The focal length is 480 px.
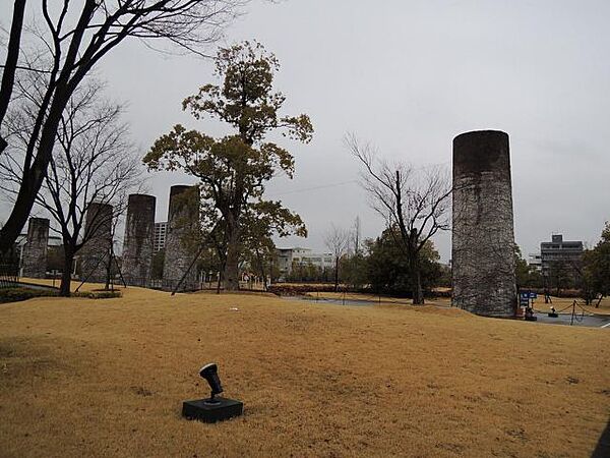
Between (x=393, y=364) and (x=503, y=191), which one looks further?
(x=503, y=191)

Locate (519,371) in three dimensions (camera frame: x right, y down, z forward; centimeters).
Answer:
(313, 209, 706)

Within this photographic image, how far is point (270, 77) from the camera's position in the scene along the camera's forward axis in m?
18.3

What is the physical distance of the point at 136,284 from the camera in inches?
1144

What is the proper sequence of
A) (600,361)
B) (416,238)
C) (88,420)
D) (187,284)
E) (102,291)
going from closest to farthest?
(88,420)
(600,361)
(416,238)
(102,291)
(187,284)

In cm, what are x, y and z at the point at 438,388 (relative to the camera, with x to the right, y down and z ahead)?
(169, 201, 608)

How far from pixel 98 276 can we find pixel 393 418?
28.5 metres

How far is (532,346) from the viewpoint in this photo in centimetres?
876

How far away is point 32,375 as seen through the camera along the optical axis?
5453mm

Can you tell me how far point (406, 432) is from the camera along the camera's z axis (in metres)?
4.54

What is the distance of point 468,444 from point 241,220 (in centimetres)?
1408

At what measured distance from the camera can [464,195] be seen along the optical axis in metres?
18.3

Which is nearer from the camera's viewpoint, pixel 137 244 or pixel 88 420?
pixel 88 420

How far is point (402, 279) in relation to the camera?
30.2 m

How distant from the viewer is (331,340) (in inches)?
324

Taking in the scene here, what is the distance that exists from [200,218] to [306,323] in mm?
10792

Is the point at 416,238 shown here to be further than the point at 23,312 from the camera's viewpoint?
Yes

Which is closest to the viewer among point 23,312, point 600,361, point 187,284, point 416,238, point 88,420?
point 88,420

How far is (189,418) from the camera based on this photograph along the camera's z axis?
14.9ft

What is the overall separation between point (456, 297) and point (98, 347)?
47.9ft

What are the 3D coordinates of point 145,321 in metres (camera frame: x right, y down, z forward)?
(-3.11, 1.80, 9.43)

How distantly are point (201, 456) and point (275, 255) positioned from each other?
15.7m

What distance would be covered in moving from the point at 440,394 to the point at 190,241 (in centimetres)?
1509
